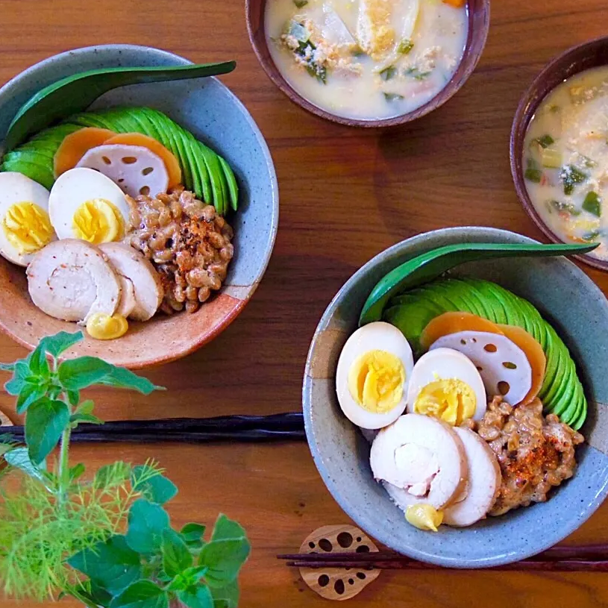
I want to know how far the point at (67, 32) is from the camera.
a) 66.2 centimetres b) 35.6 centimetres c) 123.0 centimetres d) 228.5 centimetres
a)
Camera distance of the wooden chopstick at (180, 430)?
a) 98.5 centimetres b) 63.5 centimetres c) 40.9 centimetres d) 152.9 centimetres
b)
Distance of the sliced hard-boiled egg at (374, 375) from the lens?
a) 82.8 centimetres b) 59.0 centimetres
b)
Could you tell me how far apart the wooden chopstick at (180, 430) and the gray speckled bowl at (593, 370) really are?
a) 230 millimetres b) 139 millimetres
a)
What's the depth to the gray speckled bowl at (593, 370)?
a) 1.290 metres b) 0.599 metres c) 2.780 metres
b)
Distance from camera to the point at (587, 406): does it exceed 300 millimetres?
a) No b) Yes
b)
